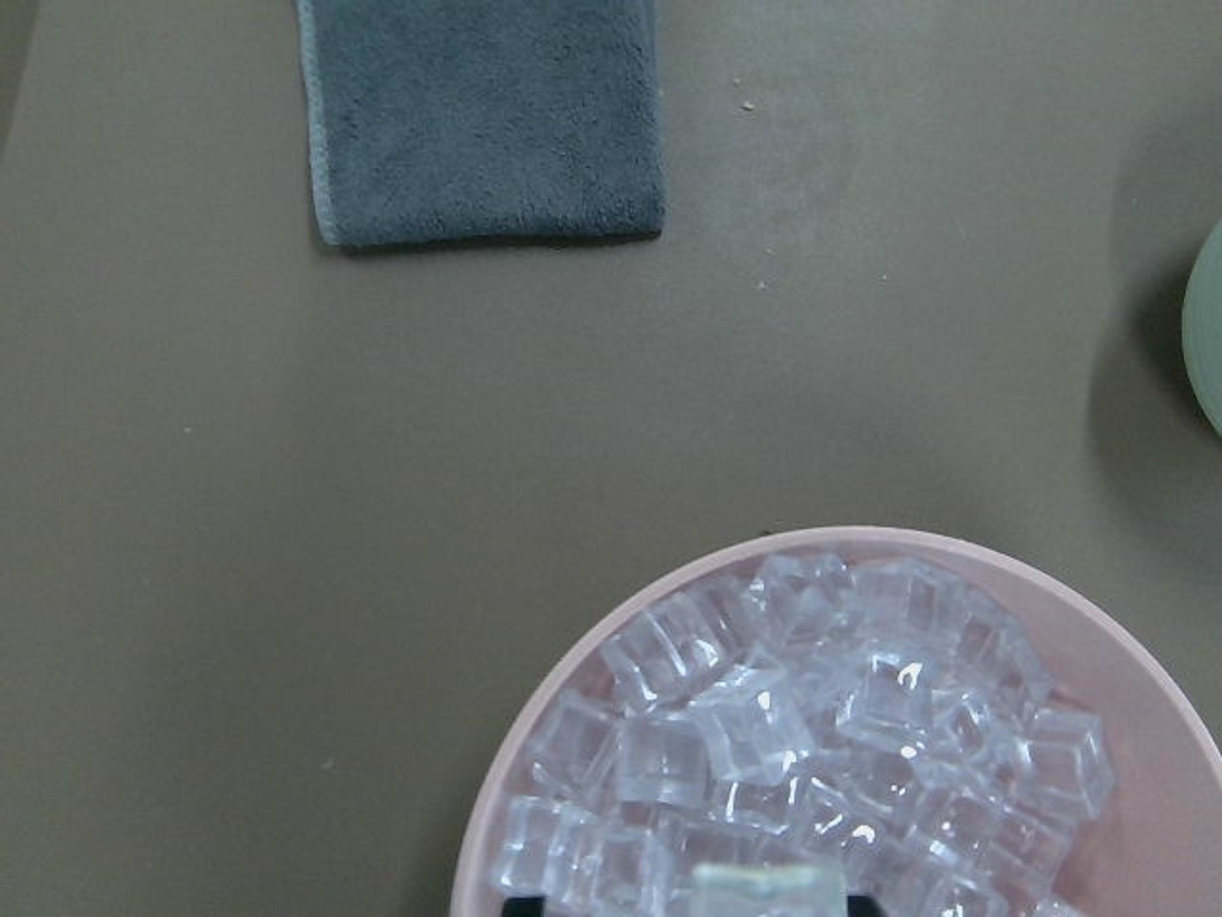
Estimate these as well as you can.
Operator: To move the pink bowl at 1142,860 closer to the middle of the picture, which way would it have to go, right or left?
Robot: Left.
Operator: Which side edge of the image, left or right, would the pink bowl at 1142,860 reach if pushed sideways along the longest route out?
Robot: Left.
